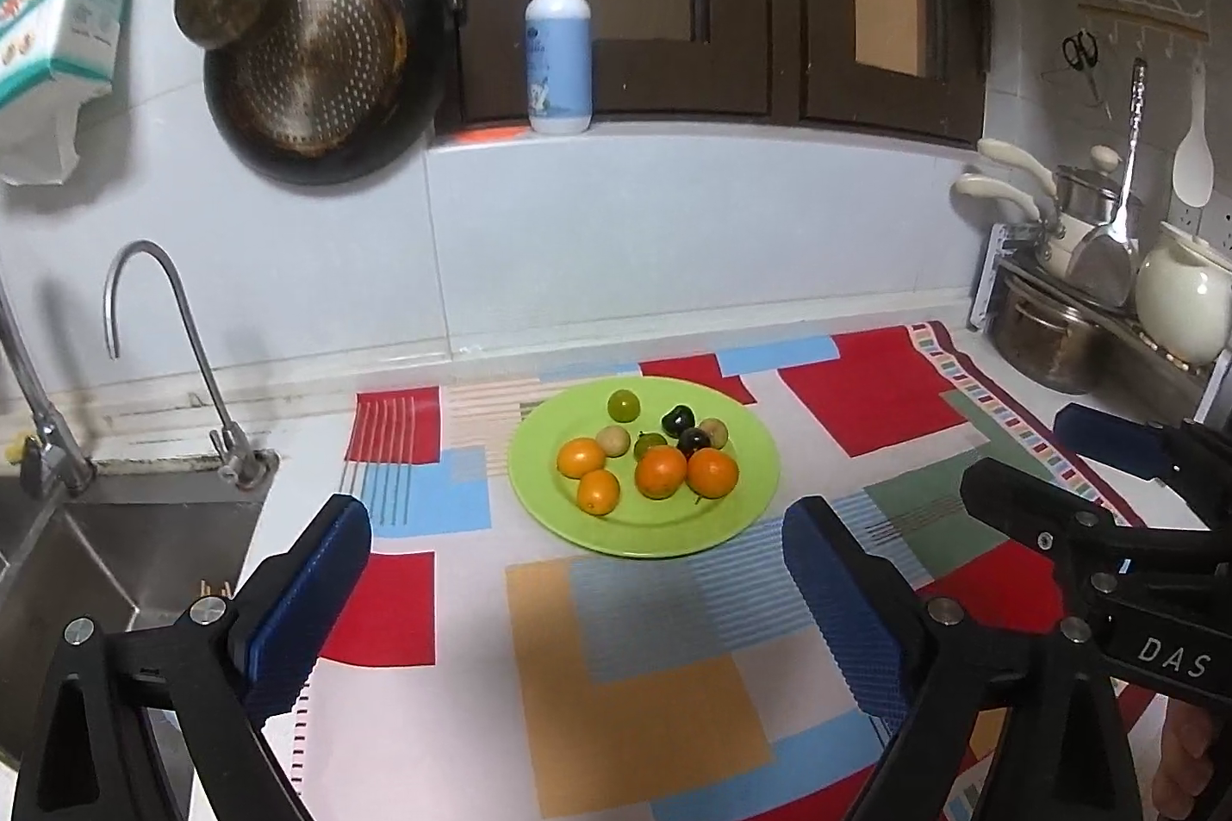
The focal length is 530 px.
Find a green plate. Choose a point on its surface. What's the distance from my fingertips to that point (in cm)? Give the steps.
Where the fingertips would meet: at (575, 490), depth ~ 13.1 cm
Green plate: at (680, 524), depth ~ 36.8 cm
Ahead = object depth - fingertip depth = 36.8 - 13.1 = 23.7 cm
Right of the fingertips ~ 7.6 cm
Down from the fingertips ~ 9.0 cm
Distance = sqrt(ahead**2 + right**2 + down**2) = sqrt(23.7**2 + 7.6**2 + 9.0**2) = 26.5 cm
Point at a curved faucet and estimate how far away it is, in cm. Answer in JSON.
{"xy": [245, 466], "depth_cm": 43.4}
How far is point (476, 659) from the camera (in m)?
0.282
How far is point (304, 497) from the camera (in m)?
0.409
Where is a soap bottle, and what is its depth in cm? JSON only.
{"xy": [556, 19], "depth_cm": 39.5}
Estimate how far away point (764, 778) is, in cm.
20.2
